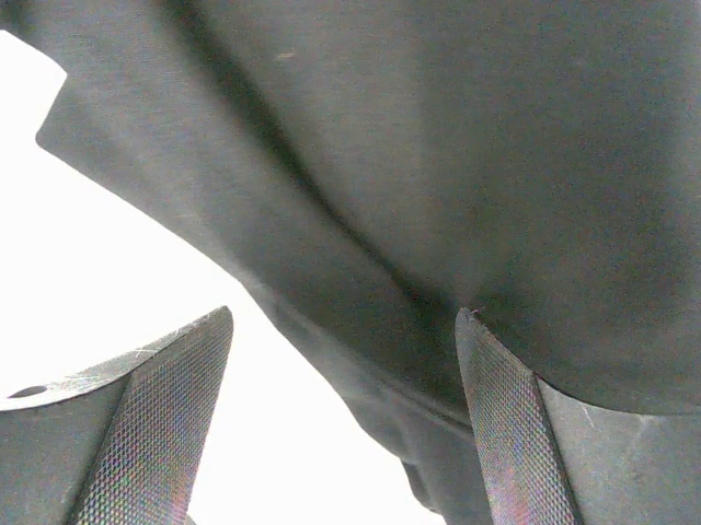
What's the depth to the clothing at <439, 164>, in cm? No need to be exact.

The depth is 13 centimeters.

closer one? pixel <482, 506> / pixel <470, 193>

Looks like pixel <470, 193>.

How far is pixel <650, 184> from the clothing at <439, 164>, in cm? No need to be exact.

Close to 6 centimeters.

What's the range from the camera to pixel <460, 59>, in cm? No need to be exact.

About 11 centimeters from the camera.

In this picture, how far from the camera is pixel <642, 361>, in cm? No need to be exact.

14 centimeters from the camera.

depth of pixel <650, 184>
(in cm) No need to be exact.

Approximately 11 centimeters.

Give me the depth of pixel <146, 105>. (in cm) No need to be exact.

It's about 14 centimeters away.

